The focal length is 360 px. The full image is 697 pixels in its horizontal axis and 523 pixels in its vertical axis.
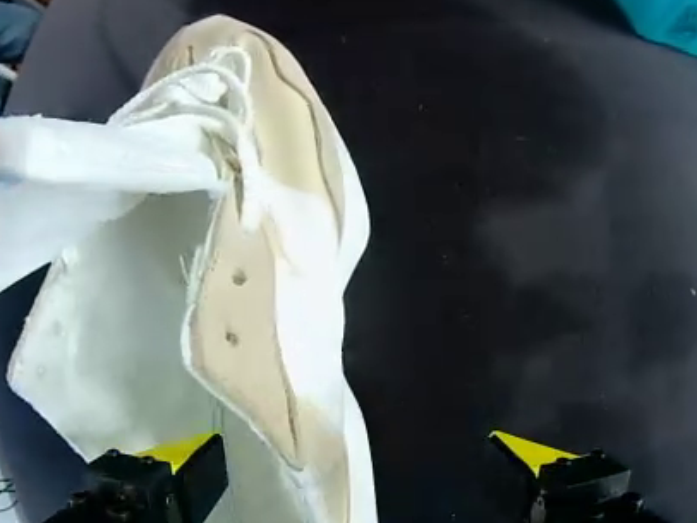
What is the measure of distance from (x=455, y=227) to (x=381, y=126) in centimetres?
6.8

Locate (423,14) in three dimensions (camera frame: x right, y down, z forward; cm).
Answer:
(4.7, -16.7, 19.6)

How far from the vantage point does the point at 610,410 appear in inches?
5.83

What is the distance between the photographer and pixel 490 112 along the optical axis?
18.1 cm

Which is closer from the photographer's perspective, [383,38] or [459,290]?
[459,290]

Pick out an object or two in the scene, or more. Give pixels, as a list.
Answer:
- shoe (212, 299)

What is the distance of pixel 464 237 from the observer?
0.568ft

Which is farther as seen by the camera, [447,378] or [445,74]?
[445,74]

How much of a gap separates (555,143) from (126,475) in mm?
234

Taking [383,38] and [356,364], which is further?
[383,38]

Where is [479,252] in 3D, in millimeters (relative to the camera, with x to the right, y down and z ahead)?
(65, -5, 171)

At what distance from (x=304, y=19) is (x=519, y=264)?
0.21 m

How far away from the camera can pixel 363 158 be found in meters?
0.18

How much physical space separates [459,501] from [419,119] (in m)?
0.21

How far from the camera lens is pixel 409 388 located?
0.17 metres

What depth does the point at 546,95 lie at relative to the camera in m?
0.18

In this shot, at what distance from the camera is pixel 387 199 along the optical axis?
0.592ft

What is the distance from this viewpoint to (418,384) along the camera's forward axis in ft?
0.54
